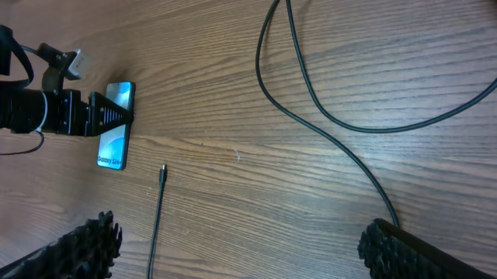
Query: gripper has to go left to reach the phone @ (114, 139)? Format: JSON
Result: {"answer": true}
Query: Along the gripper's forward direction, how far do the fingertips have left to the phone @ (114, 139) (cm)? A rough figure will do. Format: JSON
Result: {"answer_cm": 33}
